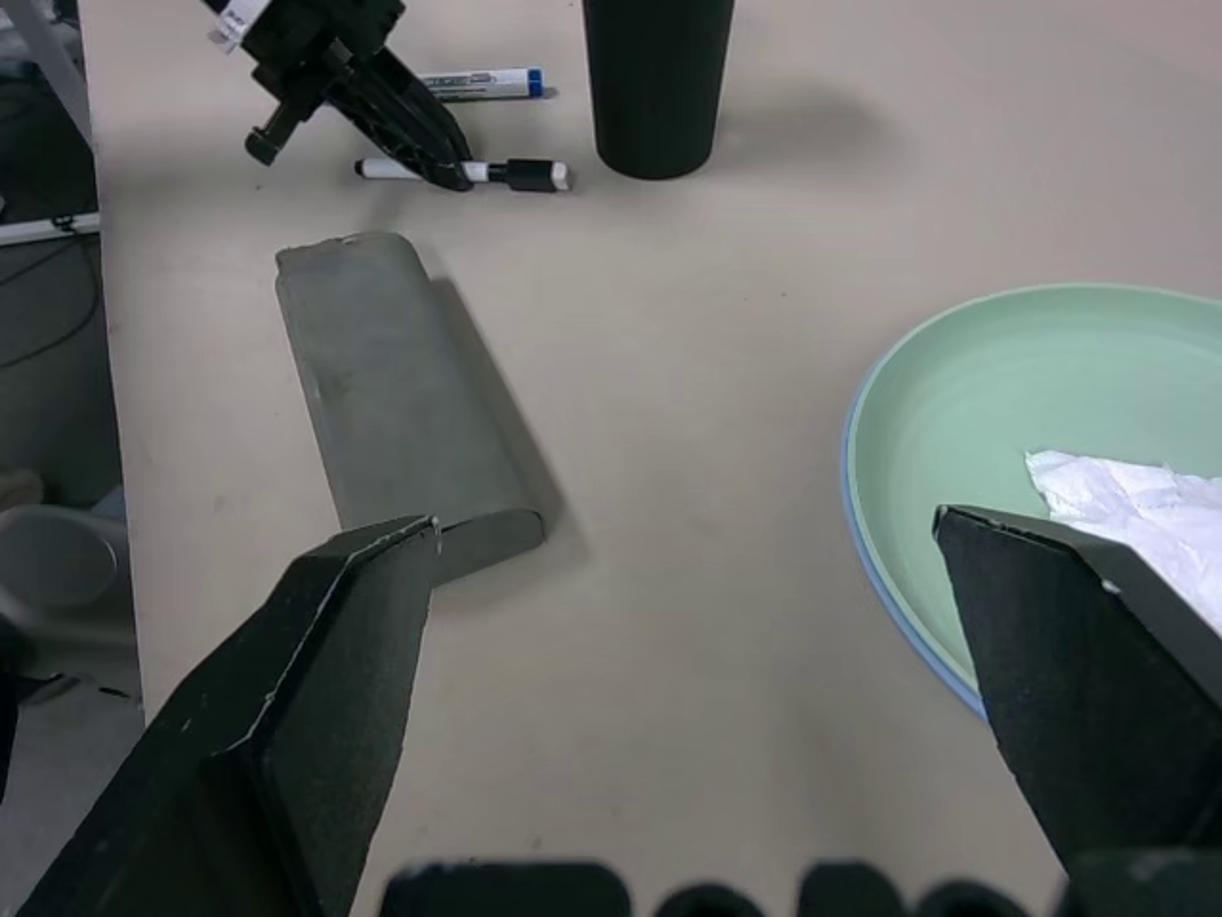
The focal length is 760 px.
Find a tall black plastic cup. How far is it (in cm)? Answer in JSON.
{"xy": [655, 123], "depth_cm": 35.6}
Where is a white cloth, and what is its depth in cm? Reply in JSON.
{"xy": [1165, 514], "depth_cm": 23.5}
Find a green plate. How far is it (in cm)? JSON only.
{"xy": [1093, 371], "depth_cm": 28.0}
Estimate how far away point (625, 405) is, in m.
0.30
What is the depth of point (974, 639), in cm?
9.3
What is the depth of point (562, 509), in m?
0.28
